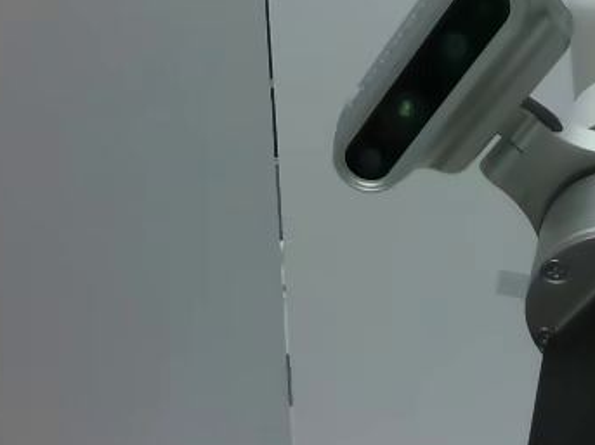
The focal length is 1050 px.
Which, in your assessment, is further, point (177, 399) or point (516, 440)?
point (516, 440)

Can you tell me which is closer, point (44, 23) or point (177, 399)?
point (44, 23)

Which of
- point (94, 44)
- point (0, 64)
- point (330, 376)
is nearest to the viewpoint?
point (0, 64)

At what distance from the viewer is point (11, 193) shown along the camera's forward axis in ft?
1.931

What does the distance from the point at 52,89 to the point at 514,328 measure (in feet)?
1.413

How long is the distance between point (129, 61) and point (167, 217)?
0.374ft

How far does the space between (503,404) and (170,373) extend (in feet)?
0.944

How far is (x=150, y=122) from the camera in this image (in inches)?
28.80

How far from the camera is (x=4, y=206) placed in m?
0.582

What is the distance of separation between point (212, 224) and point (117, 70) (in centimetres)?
16.3

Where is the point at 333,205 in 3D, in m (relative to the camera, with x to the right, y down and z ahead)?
(0.031, -0.015, 0.911)

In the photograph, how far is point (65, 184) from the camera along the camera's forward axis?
0.634 m

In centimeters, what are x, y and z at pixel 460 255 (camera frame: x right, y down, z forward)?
(13.4, 2.7, 87.6)

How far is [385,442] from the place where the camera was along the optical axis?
898mm

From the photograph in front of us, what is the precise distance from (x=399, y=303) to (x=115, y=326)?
29.7 cm

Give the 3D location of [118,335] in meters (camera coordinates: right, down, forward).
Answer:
(-0.115, 0.072, 0.680)

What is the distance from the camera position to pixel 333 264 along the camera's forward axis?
913 millimetres

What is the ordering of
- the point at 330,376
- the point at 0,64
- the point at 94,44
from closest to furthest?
the point at 0,64 → the point at 94,44 → the point at 330,376

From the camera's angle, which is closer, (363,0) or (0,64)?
(0,64)

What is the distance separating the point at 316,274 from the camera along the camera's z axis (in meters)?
0.918

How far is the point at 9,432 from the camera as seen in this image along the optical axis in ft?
1.894

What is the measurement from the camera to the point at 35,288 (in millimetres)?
604

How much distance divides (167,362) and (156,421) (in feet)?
0.133
